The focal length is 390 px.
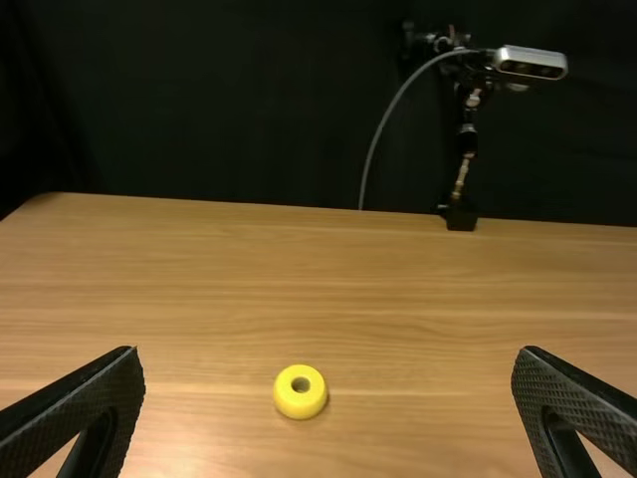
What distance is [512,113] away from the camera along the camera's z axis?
686 mm

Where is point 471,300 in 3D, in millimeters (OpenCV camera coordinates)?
(187, 79, 487)

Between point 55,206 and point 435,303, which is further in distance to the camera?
point 55,206

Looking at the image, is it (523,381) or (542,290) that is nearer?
(523,381)

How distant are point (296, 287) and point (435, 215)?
30.8cm

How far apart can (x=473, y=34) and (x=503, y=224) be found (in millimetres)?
312

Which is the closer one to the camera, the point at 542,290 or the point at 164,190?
the point at 542,290

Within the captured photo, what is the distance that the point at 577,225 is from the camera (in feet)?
2.25

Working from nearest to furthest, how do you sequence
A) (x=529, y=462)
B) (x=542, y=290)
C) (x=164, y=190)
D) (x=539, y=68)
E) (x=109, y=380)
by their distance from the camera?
(x=109, y=380) → (x=529, y=462) → (x=539, y=68) → (x=542, y=290) → (x=164, y=190)

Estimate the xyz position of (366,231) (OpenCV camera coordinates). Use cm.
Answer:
(6.9, -0.9, 60.2)

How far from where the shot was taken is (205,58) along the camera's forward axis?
599 mm

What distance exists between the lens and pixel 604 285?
53.7 cm

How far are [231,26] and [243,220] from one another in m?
0.29

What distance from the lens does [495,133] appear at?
70.4cm

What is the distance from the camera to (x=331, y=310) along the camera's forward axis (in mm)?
451

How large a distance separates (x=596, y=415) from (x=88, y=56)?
73.7 cm

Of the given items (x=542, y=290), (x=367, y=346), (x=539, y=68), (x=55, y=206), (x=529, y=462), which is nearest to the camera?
(x=529, y=462)

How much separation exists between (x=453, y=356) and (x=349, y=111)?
0.42 metres

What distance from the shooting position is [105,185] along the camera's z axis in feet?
2.31

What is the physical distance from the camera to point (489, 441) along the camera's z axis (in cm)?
33.0

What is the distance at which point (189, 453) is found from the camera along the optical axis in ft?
0.99

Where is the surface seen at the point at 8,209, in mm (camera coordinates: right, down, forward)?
(-465, -41, 572)

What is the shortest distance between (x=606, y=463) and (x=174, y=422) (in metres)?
0.33
